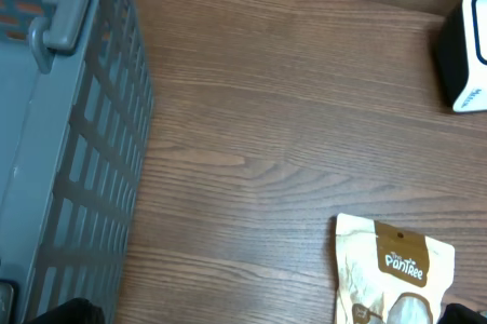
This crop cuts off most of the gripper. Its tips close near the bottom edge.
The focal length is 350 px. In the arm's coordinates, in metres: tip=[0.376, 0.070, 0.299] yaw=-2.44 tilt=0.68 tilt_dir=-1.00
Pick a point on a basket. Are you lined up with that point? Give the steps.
Basket: at (29, 162)
Where the gripper would land if lowered straight down: (238, 284)
Error right in the picture ≈ -0.097 m
Error up in the picture ≈ 0.059 m
Picture right, in the arm's axes = (cos(yaw), sin(yaw)) = (cos(-2.44), sin(-2.44)) = (-0.764, -0.645)
Picture up, in the arm's axes = (-sin(yaw), cos(yaw)) = (0.645, -0.764)
Move = error right × picture right + error up × picture up = -0.097 × (-0.764, -0.645) + 0.059 × (0.645, -0.764) = (0.112, 0.017) m
Target = tip + move = (0.376, 0.070) + (0.112, 0.017) = (0.488, 0.087) m
Length of the move = √(0.112² + 0.017²) = 0.113 m
Lined up (within 0.02 m)? 0.113 ≥ 0.02, so no
